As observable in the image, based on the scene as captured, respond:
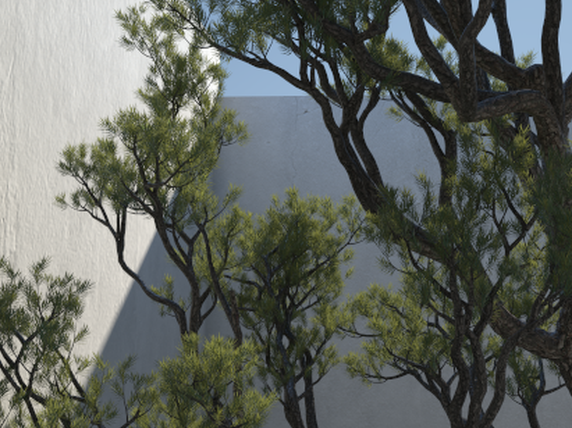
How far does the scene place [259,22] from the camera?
2632 millimetres

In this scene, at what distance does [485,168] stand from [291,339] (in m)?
1.16

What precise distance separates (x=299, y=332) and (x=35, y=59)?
1.20m

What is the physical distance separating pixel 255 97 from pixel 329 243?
2776 mm

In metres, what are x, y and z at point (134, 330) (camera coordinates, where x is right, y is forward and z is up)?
(-0.62, 5.03, -0.48)

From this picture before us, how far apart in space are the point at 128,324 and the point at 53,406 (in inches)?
98.3

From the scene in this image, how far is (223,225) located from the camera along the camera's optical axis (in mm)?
3359

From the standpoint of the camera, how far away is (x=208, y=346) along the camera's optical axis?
2.83m

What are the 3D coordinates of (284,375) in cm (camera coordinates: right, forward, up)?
(0, 363, -48)

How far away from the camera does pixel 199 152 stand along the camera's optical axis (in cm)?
264

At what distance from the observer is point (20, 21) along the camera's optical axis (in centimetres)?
377

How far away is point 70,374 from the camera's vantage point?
2767 mm

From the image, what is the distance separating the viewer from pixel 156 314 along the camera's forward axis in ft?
17.6

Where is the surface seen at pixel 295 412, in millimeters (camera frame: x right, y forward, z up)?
(29, 3493, -565)

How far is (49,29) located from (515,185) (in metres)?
1.86

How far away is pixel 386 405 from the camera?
613 cm

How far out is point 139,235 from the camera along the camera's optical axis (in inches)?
201

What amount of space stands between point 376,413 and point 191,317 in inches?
135
